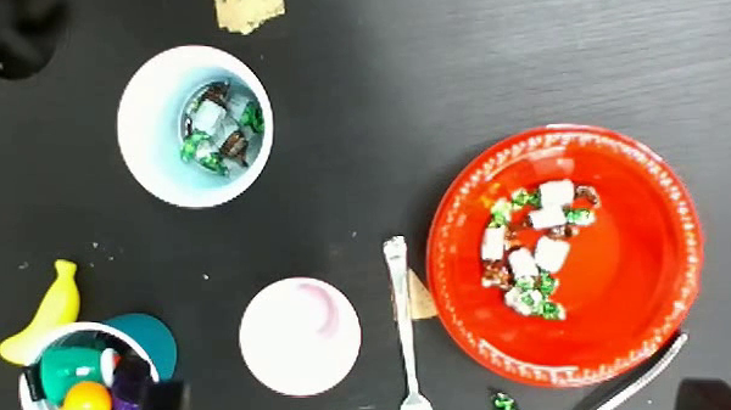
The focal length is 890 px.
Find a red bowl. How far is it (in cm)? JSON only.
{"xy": [635, 262], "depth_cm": 63.0}
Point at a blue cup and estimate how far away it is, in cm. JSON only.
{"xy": [144, 130], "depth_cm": 58.6}
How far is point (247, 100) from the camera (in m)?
0.63
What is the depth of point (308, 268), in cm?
67.6
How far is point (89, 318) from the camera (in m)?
0.71
